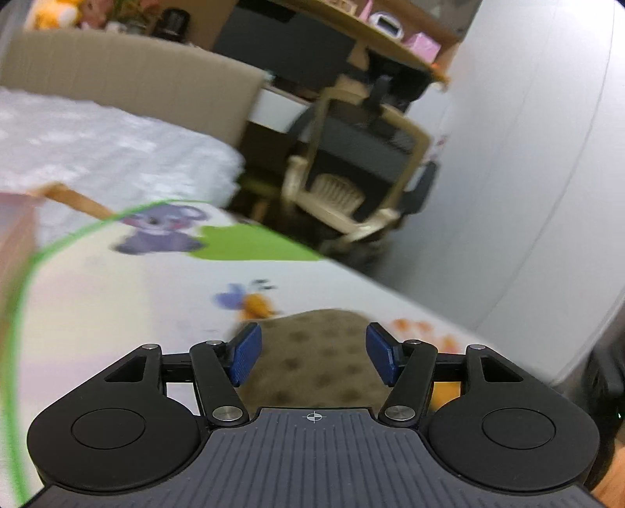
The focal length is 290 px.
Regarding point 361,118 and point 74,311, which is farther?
point 361,118

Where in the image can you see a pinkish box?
[15, 230]

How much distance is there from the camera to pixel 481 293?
96.5cm

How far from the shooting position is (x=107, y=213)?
0.332 m

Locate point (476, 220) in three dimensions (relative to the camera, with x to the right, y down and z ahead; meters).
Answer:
(0.654, -0.153, 1.062)

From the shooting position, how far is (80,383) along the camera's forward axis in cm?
14.7

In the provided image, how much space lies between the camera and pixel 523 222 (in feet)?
2.766

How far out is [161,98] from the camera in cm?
90.0

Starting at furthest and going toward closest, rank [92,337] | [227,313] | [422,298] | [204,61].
1. [422,298]
2. [204,61]
3. [227,313]
4. [92,337]

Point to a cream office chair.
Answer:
[351,183]

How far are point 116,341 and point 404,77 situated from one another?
1051mm

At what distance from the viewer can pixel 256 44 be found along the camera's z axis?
1.168m

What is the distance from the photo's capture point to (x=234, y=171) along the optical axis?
83.8 cm

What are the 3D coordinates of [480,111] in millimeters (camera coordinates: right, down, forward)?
(786, -697, 1109)

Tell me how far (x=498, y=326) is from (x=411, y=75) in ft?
2.983

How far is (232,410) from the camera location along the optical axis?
2.41 inches

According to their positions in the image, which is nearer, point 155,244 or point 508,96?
point 155,244

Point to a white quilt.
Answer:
(97, 156)

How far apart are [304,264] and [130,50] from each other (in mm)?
1154

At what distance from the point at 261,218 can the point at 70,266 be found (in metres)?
1.305
